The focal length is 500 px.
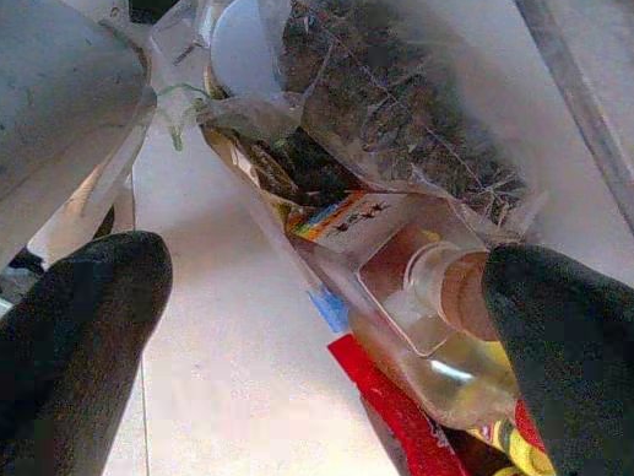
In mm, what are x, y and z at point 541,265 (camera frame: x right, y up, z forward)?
(38, -5, 87)

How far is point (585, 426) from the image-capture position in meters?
0.075

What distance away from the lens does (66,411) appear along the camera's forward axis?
2.40 inches

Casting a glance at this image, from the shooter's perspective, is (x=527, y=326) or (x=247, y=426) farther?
(x=247, y=426)

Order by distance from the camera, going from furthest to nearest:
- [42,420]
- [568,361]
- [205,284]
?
[205,284] → [568,361] → [42,420]

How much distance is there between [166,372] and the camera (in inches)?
21.61

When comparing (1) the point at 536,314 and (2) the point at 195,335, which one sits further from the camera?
(2) the point at 195,335

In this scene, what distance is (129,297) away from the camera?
80mm

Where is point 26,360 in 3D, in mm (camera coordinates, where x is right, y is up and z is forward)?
(-36, -15, 60)

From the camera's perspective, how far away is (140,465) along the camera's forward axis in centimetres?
55.1

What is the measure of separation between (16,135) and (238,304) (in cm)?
45.7

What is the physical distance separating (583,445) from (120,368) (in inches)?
2.78

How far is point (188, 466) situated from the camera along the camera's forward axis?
0.563 meters

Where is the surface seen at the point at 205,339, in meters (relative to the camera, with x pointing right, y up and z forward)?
(-0.126, -0.114, 0.558)

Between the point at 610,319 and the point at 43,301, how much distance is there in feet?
0.259

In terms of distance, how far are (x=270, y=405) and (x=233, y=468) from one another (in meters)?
0.082

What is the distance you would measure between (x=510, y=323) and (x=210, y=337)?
50.0cm

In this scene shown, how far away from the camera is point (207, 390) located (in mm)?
562

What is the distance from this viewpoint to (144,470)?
0.552 m

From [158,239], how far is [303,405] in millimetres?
522

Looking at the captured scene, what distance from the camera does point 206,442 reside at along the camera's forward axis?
566mm

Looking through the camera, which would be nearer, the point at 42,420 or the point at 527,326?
the point at 42,420

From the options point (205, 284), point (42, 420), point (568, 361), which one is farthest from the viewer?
point (205, 284)
